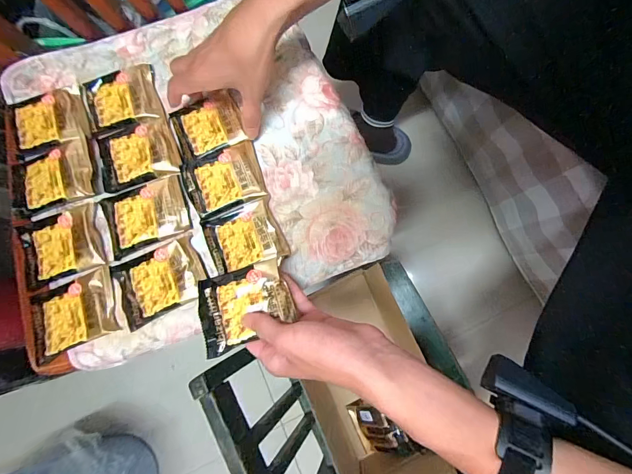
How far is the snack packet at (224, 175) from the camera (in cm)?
40.3
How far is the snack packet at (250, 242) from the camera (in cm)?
38.6
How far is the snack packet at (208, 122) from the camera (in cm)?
42.2
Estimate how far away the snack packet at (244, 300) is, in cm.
34.0
